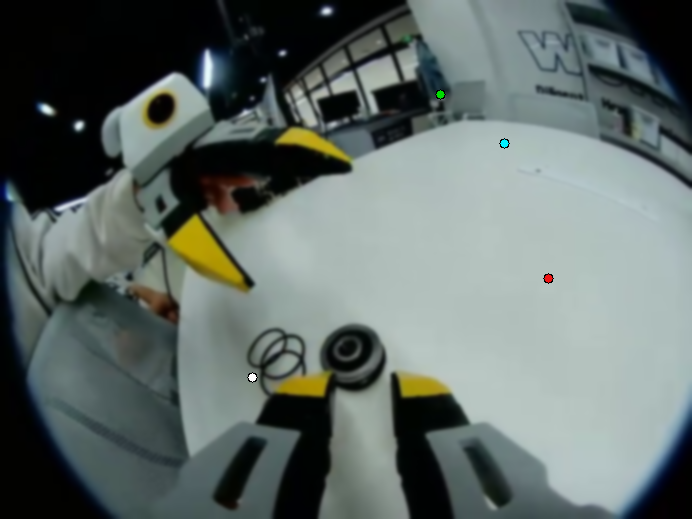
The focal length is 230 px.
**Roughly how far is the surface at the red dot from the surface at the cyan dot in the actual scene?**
0.472m

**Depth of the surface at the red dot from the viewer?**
0.138m

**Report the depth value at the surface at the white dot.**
0.160m

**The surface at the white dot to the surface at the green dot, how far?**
2.521m

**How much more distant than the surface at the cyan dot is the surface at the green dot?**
1.266m

